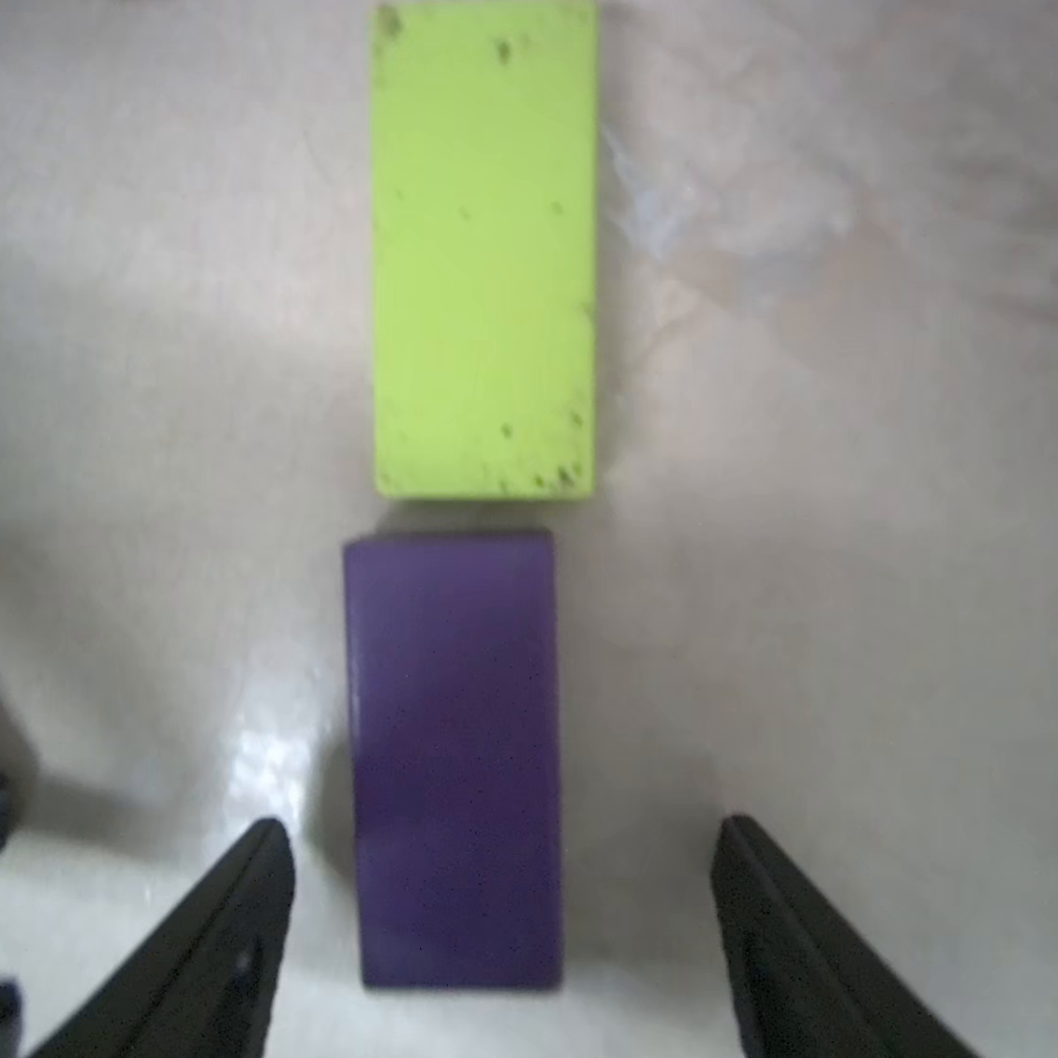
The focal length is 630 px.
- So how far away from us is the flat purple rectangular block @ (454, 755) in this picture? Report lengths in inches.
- 3.5 in
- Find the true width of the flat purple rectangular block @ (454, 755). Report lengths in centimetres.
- 2.9 cm
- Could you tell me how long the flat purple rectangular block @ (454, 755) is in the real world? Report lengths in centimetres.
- 6.1 cm
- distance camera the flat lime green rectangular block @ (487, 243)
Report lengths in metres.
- 0.083 m
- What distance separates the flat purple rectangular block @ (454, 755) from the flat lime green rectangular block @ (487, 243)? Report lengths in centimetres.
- 6.5 cm
